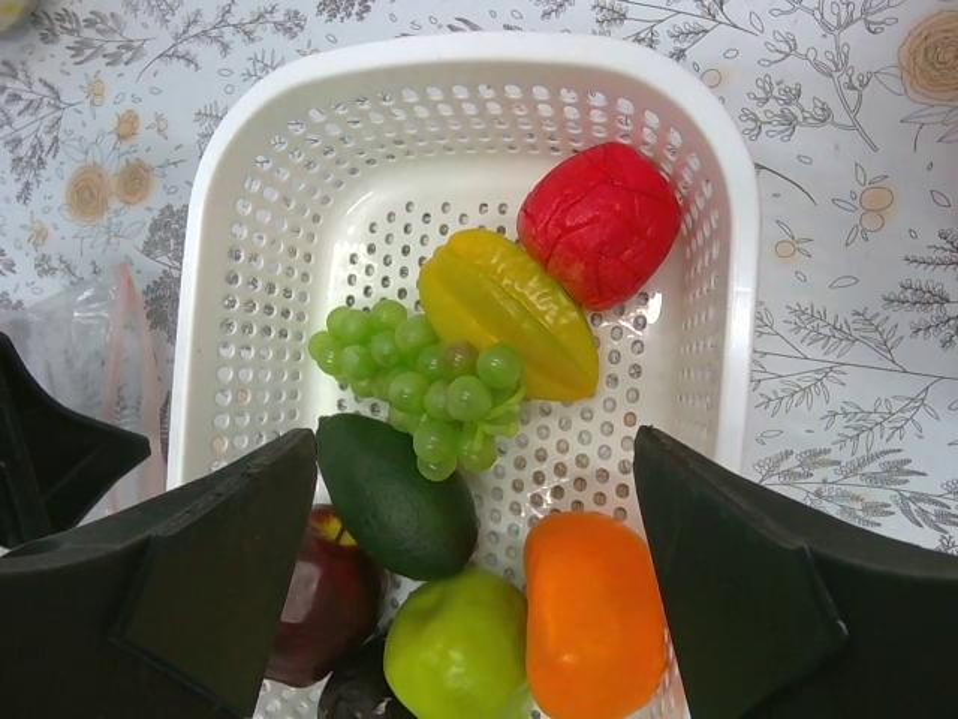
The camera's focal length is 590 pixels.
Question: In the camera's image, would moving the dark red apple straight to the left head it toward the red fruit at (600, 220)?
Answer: No.

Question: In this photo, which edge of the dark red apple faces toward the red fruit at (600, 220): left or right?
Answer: Right.

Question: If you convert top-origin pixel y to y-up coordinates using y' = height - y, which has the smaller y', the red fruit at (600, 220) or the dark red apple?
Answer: The dark red apple.

